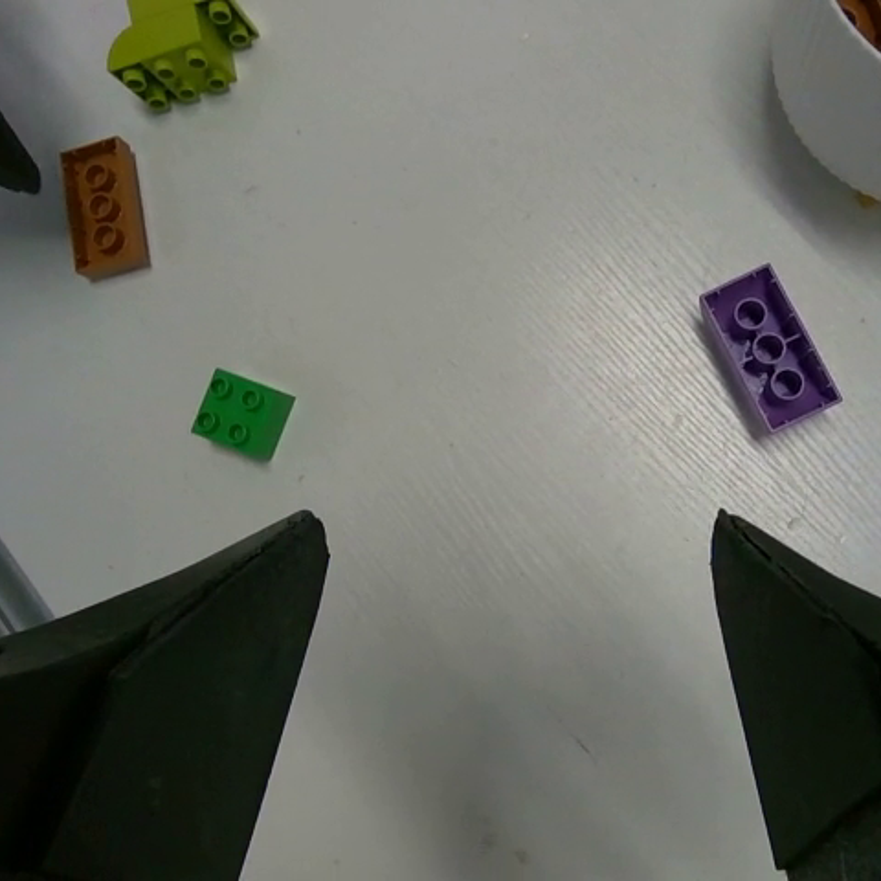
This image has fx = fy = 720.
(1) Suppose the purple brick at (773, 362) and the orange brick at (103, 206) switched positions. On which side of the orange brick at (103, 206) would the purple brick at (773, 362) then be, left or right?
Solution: Left.
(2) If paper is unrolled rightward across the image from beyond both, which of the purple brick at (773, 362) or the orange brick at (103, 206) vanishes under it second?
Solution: The purple brick.
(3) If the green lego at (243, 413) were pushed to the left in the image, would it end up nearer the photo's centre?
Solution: No.
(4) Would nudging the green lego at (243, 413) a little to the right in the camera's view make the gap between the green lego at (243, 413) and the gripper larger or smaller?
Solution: Smaller.
